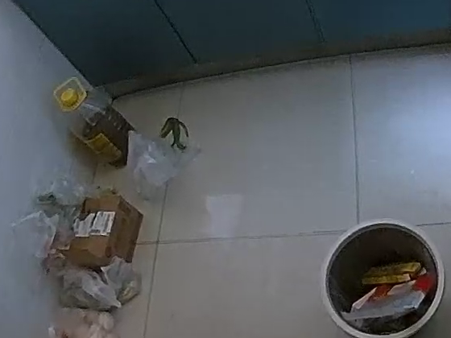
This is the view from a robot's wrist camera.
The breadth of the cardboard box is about 0.6 feet.
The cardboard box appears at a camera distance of 4.4 feet.
